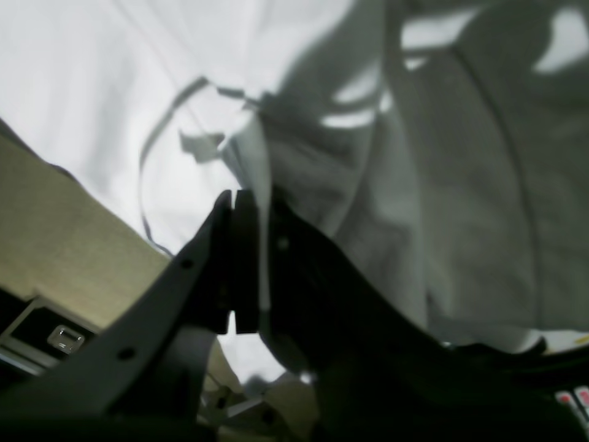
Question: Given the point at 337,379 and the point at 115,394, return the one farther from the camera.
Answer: The more distant is the point at 337,379.

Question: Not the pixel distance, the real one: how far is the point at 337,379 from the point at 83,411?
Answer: About 48 millimeters, straight-line.

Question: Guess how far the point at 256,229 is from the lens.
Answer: About 94 millimeters.

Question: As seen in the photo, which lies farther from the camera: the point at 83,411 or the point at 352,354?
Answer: The point at 352,354 lies farther out.

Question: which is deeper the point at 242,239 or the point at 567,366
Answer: The point at 567,366 sits farther back.

